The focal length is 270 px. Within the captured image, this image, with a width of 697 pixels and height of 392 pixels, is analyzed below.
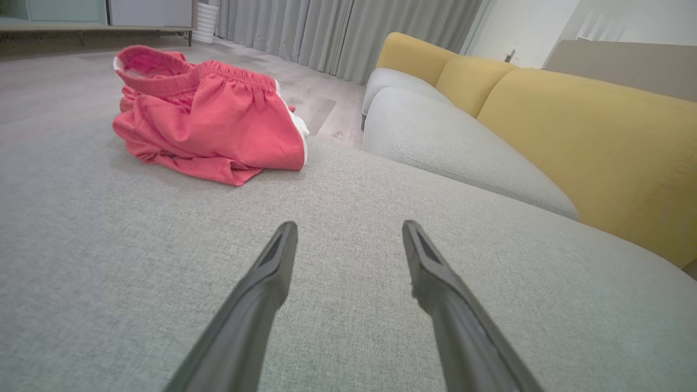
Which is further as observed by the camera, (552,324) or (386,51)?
(386,51)

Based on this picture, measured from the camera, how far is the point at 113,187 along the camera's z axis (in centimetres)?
21.5

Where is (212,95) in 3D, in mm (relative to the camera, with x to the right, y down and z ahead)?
(-129, -106, 247)

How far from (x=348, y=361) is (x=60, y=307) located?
16.6 centimetres

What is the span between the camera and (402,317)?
0.191m

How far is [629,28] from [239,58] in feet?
9.773

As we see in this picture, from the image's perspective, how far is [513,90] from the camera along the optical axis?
1.286 metres

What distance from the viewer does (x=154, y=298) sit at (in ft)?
0.511

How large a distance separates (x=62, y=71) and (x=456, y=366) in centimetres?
200.3

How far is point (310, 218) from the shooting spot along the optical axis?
0.246 meters

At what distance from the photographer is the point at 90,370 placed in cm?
12.3

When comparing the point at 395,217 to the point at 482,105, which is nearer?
the point at 395,217

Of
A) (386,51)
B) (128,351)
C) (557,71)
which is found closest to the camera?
(128,351)

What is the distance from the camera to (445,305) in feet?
0.235

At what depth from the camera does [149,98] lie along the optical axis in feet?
0.777

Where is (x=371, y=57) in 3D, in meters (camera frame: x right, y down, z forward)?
(0.272, -1.901, 3.339)

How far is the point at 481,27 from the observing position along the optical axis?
2787mm

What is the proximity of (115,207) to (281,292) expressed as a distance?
198 mm

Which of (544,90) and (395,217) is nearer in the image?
(395,217)

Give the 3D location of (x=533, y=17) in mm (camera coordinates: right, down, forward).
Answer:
(1324, -1375, 1836)

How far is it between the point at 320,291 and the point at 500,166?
0.681 m

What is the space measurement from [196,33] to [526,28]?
9.769ft

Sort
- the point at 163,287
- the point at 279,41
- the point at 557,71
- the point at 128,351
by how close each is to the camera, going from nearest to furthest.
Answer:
the point at 128,351 < the point at 163,287 < the point at 557,71 < the point at 279,41
